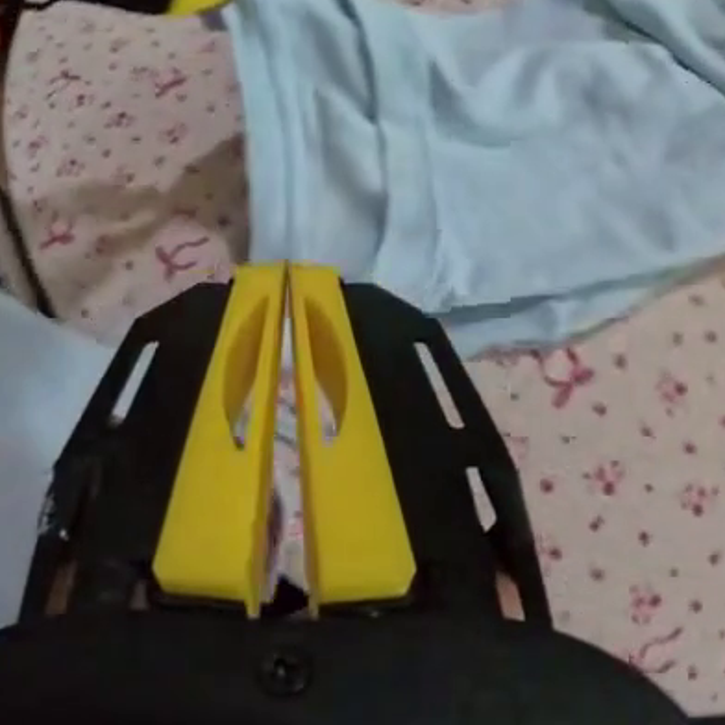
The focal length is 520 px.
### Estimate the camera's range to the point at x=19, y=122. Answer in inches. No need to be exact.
Roughly 13 in from the viewpoint.

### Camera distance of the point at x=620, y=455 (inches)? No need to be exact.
Approximately 10 in.

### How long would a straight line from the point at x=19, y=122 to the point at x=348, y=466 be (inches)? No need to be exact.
My estimate is 17 in.

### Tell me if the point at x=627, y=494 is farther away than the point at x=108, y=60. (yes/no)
no

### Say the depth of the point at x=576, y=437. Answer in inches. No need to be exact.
Estimated at 10 in.

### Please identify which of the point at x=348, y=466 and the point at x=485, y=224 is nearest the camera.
That would be the point at x=348, y=466.

